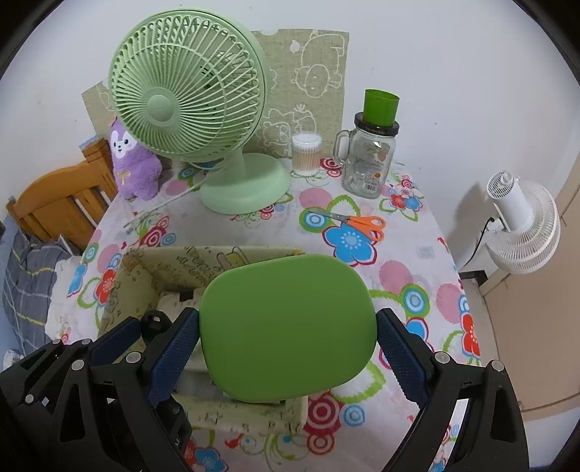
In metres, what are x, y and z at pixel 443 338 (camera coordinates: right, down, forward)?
(0.204, 0.118, 0.225)

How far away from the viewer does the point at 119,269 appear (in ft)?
0.616

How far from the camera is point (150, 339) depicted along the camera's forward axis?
12.6cm

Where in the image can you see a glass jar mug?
[368, 160]

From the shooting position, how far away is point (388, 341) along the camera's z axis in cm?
9.3

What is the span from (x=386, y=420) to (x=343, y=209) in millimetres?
317

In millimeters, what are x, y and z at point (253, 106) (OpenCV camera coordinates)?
(-36, -149, 197)

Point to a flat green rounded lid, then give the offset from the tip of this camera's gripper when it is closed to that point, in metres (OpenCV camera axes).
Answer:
(286, 327), offset (-0.002, 0.001, -0.026)

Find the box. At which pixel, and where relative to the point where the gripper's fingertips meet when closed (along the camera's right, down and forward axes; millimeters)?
(174, 265), offset (-121, -19, 85)

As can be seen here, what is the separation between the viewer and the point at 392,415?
0.178 meters

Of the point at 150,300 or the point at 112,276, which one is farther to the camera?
the point at 112,276

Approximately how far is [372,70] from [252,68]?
28.9 cm

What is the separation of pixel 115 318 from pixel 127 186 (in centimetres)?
33.1

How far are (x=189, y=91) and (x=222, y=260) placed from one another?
172mm

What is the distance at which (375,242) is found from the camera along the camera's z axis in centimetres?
32.0

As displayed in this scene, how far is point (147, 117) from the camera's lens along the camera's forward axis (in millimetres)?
182

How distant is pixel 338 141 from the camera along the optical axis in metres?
0.346

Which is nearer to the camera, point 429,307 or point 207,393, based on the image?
point 207,393

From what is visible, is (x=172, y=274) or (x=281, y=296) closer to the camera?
(x=281, y=296)

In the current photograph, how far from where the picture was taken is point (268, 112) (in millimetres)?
383
